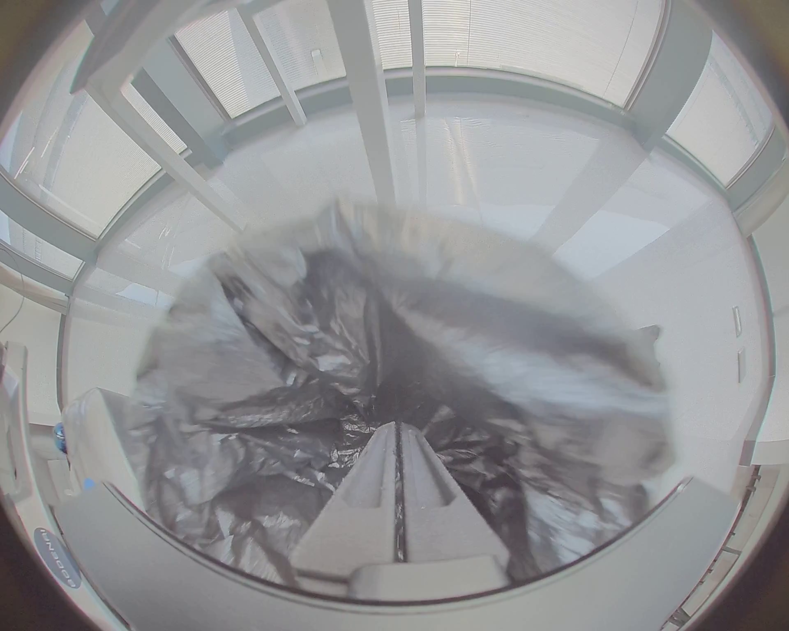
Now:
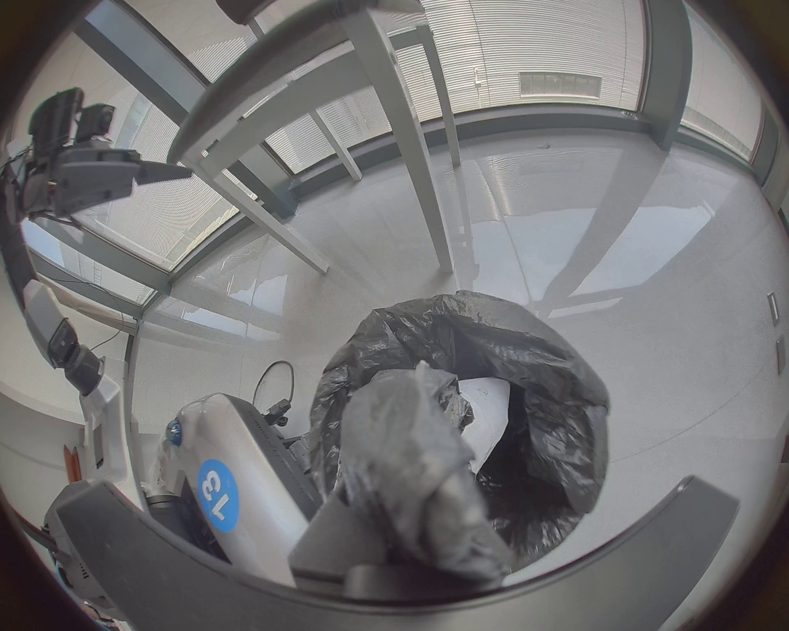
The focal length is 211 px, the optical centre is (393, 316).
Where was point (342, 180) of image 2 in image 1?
[284, 125]
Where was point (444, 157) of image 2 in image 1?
[405, 108]
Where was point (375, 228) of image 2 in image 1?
[310, 177]
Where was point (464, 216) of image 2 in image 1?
[420, 170]
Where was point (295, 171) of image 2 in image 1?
[231, 115]
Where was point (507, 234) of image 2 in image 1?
[471, 195]
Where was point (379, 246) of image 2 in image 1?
[311, 199]
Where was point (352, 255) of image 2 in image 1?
[277, 209]
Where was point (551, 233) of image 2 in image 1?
[523, 201]
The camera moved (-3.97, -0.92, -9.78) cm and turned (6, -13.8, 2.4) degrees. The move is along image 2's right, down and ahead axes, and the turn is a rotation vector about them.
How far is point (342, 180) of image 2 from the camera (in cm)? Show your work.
Match in image 1: (284, 125)
Lens distortion: too large to triangulate
Estimated depth ≈ 67.2 cm
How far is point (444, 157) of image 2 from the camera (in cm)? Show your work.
Match in image 1: (405, 108)
Lens distortion: too large to triangulate
Estimated depth ≈ 54.4 cm
